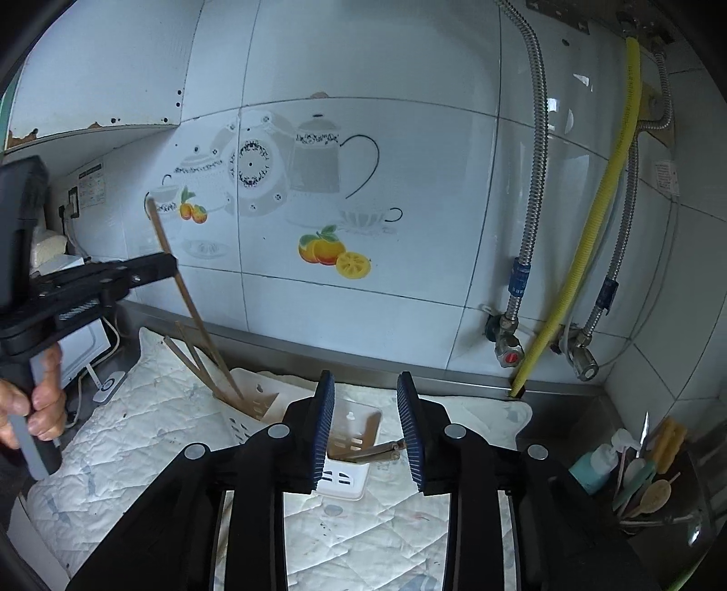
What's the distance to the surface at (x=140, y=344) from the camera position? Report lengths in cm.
~49.7 cm
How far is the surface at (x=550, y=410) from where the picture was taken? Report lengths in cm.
~37.8 cm
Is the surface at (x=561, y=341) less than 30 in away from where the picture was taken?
yep
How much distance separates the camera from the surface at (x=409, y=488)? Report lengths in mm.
~337 mm
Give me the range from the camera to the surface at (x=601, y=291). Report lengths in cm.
~26.5 cm
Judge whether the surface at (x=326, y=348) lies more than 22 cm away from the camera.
yep
